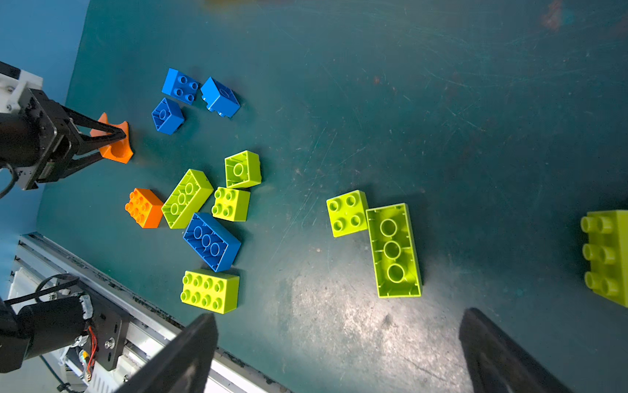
- distance from camera to the point at (226, 324): 28.4 cm
- the point at (393, 375) camera distance: 20.3 cm
- the point at (621, 379) observed depth: 14.4 cm
- the point at (104, 226) observed depth: 41.2 cm
- the point at (191, 129) depth estimate: 34.4 cm
- depth gap the point at (143, 255) vs the point at (212, 222): 7.6 cm
